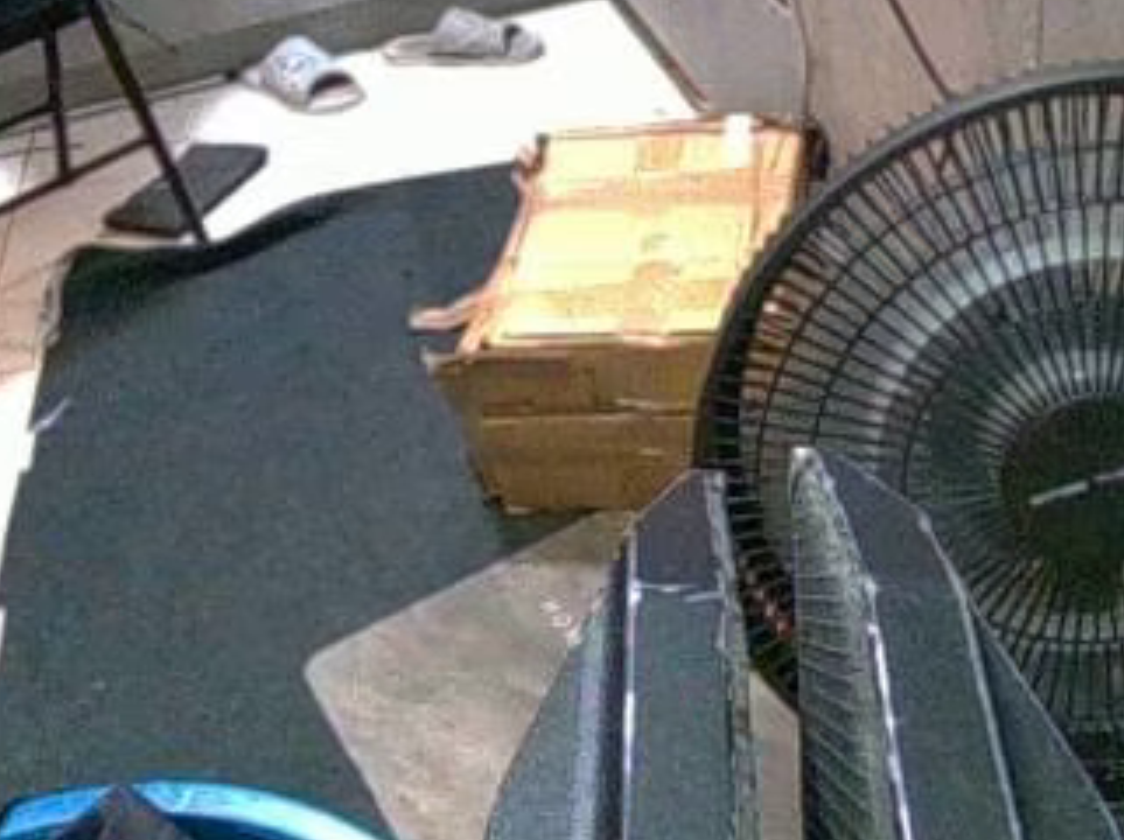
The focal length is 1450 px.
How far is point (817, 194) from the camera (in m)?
0.582
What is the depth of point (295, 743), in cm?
114.9
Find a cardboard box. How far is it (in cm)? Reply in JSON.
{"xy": [572, 372], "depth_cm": 120.7}
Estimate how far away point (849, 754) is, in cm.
8.1
